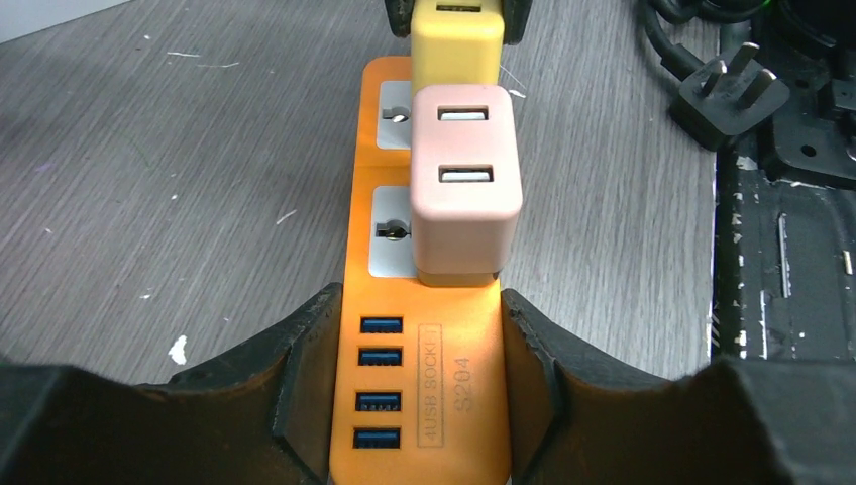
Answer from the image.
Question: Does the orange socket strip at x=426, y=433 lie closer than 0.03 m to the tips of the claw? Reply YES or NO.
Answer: NO

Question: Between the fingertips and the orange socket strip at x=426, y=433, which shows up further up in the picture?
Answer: the fingertips

